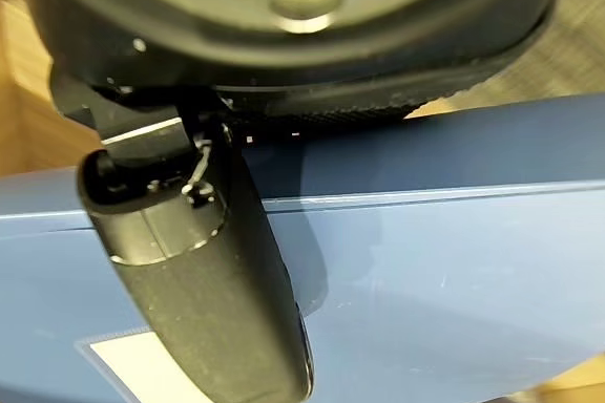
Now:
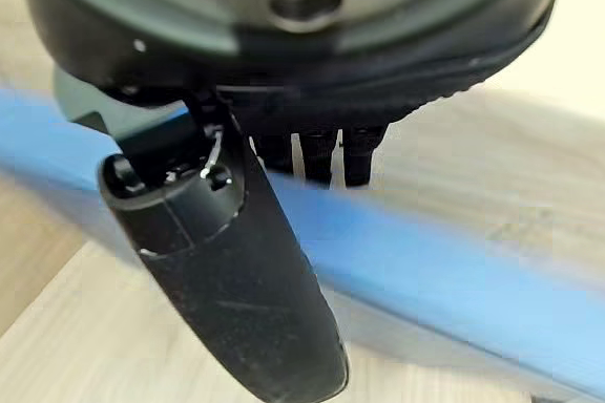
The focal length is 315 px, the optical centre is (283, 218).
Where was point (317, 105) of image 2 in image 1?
on the gripper
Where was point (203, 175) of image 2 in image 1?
moved
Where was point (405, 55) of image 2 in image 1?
on the gripper
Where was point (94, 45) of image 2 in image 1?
on the gripper
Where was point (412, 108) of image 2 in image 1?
on the gripper
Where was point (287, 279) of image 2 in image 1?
on the gripper
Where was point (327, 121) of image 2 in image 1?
on the gripper
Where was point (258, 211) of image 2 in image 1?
on the gripper
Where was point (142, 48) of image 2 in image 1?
on the gripper
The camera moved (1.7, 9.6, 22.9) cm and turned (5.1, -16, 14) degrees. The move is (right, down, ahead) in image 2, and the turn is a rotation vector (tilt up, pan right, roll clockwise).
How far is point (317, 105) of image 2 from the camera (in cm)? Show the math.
Same point in image 1: it moves with the camera, so can't triangulate
Depth ≈ 6.0 cm
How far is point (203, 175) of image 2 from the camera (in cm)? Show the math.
Same point in image 1: it moved, so can't triangulate
Depth ≈ 5.5 cm
